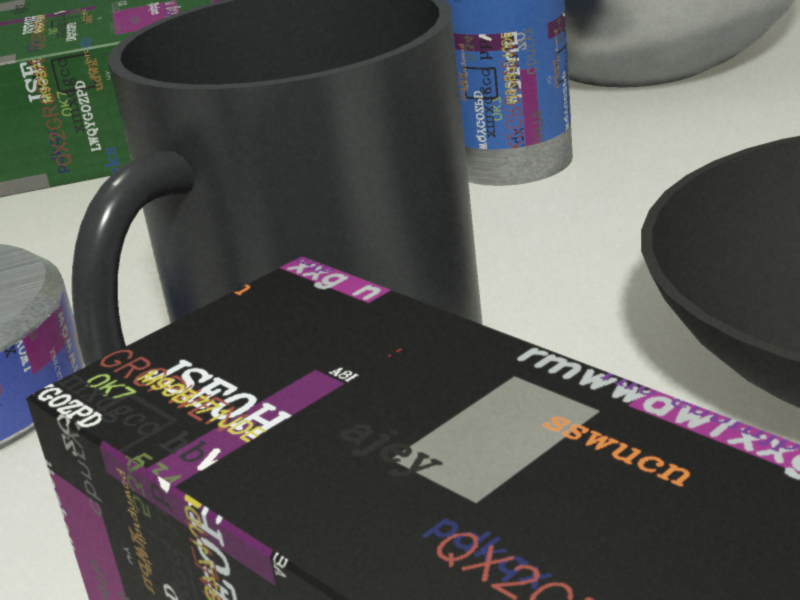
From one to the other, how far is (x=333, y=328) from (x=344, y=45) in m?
0.140

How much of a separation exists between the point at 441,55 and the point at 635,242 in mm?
150

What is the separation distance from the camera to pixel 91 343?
0.266 metres

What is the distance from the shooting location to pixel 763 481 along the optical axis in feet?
0.553

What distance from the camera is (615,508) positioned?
0.549 ft

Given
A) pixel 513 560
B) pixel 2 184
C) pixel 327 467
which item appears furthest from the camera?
pixel 2 184

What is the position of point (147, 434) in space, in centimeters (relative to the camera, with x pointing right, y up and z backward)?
(-4.1, -2.2, -19.8)

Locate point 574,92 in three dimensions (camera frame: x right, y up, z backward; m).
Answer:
(0.078, 0.093, -0.550)

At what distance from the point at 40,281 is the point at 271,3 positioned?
10.6 cm

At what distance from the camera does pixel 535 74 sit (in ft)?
1.471

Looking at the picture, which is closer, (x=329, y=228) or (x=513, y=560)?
(x=513, y=560)

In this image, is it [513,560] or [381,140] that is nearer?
[513,560]

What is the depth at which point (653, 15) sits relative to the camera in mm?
488

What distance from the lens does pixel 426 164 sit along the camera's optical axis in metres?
0.287

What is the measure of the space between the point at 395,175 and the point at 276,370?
84 mm

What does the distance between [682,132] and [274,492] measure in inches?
13.91

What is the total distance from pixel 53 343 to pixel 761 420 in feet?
0.646

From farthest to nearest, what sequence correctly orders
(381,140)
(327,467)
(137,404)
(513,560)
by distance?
1. (381,140)
2. (137,404)
3. (327,467)
4. (513,560)

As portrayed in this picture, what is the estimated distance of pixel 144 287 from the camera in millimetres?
427

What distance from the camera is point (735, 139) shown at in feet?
1.576

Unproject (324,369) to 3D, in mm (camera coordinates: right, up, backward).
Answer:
(-13, -12, -209)

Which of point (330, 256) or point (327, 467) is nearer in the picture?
point (327, 467)

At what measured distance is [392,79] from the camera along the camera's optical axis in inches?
10.71
